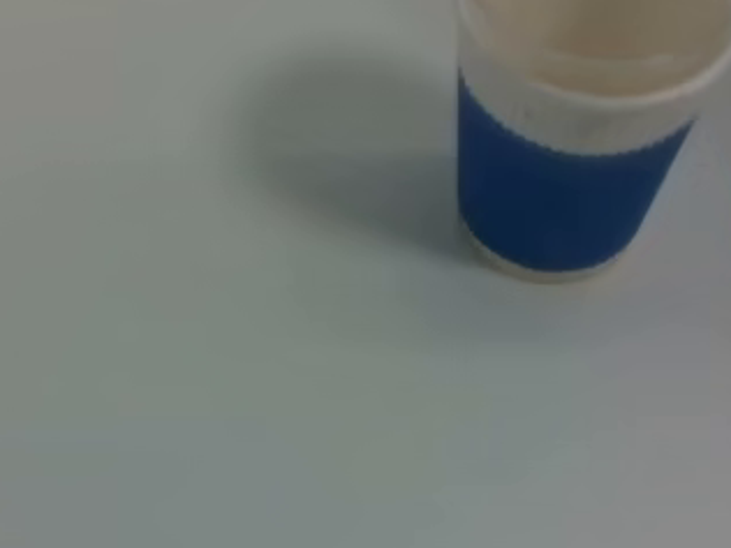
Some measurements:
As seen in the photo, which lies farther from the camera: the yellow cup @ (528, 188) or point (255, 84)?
This image doesn't seem to have a yellow cup in it.
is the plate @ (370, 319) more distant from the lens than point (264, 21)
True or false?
This image doesn't seem to have a plate in it.
